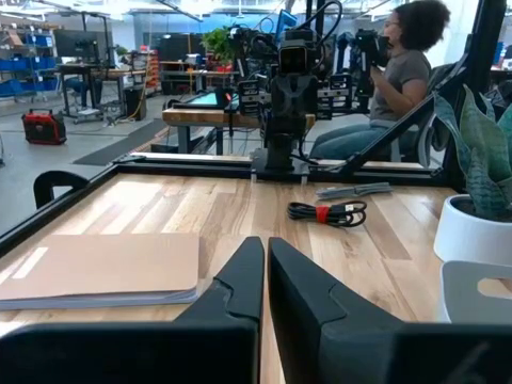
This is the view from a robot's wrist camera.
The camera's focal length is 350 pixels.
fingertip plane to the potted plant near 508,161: 28.2 cm
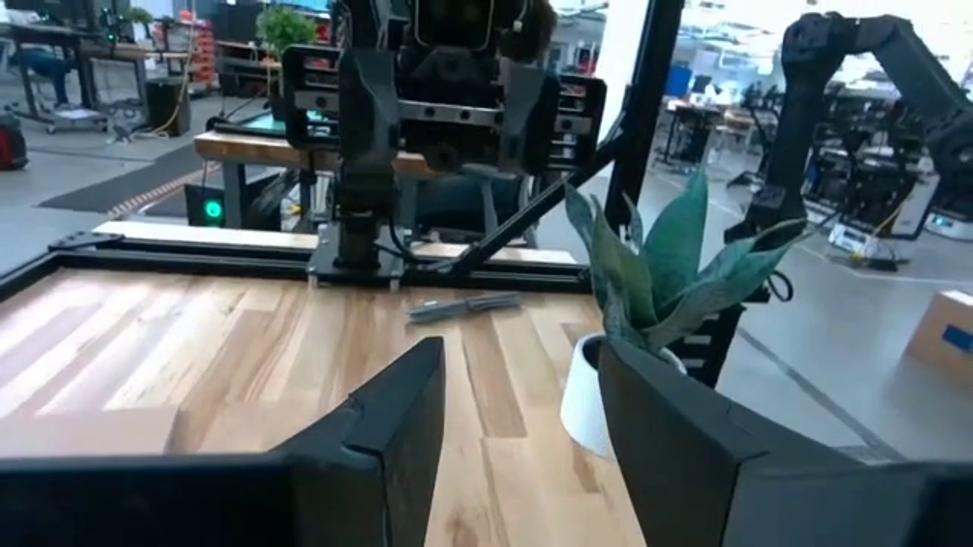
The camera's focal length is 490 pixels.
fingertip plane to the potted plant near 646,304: 25.7 cm
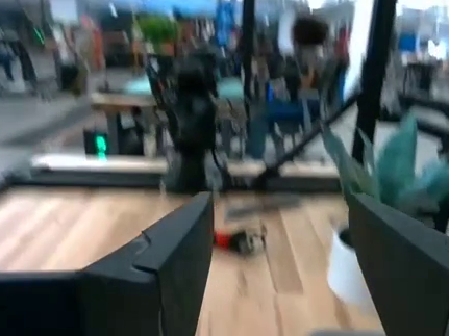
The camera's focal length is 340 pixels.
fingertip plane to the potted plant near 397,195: 28.7 cm
